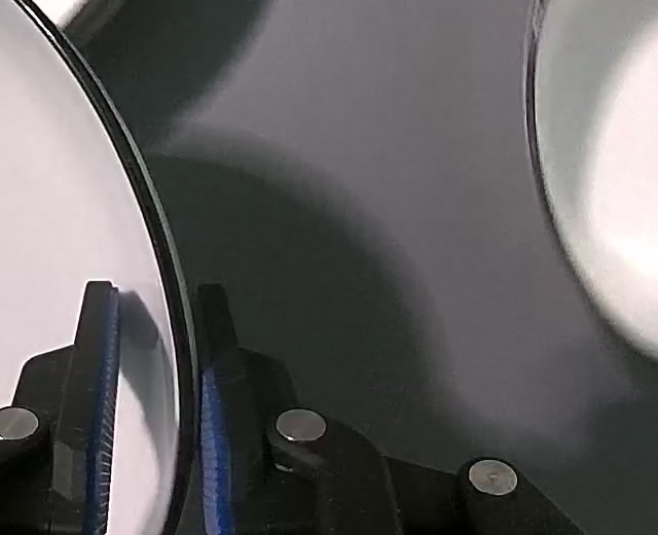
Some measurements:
Prompt: How far do you reckon point (73, 507) is from point (233, 31) (mm)?
Response: approx. 141 mm

Prompt: Is the gap between the camera and point (404, 201) smaller than 340 mm?
Response: yes

Prompt: Is point (82, 223) more remote from the camera than point (474, 55)?
Response: no

Prompt: Compare point (560, 235) with point (73, 507): which one is closer to the camera?
Response: point (73, 507)

Prompt: Is the separation between point (332, 238) and the camera under 80 mm?
Response: no

